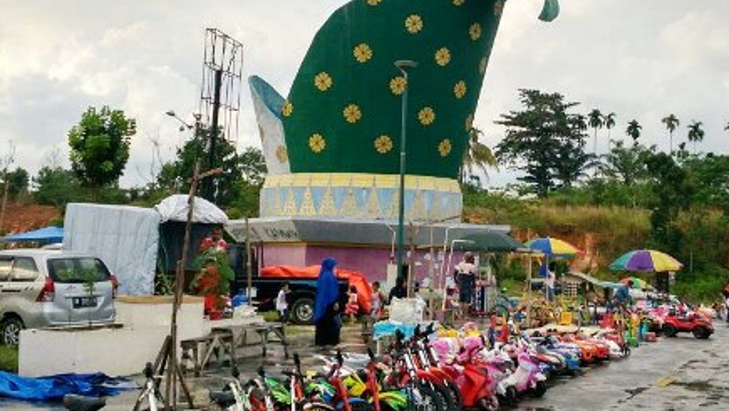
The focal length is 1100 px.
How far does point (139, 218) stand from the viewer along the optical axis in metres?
26.9

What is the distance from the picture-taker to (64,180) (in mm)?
77218

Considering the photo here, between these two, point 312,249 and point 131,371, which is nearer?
point 131,371

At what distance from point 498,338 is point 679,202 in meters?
41.7

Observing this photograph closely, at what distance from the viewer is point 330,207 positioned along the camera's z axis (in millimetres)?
37667

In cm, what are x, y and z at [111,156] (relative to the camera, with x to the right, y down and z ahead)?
(-1137, -222, 5019)

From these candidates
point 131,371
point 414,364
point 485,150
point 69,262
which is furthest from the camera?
point 485,150

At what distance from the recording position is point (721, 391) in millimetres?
14482

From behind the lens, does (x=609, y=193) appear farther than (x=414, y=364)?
Yes

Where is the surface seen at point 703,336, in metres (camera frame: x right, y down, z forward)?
(8.08, 3.12, 26.05)

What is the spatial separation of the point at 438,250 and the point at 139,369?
22.5m

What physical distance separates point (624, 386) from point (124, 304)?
23.6 ft

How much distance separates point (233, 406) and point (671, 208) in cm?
4758

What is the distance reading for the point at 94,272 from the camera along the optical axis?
1833 cm

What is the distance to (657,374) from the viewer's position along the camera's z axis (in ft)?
54.8

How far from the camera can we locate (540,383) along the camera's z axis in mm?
14111

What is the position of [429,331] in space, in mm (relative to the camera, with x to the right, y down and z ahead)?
(797, 1517, 13397)

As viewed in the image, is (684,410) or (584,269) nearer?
(684,410)

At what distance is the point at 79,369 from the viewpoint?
47.8ft

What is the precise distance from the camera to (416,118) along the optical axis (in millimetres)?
37317

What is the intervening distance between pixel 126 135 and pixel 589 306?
28.4 meters

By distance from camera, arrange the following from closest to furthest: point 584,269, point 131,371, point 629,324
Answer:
point 131,371 < point 629,324 < point 584,269

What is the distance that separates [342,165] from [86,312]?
20369 millimetres
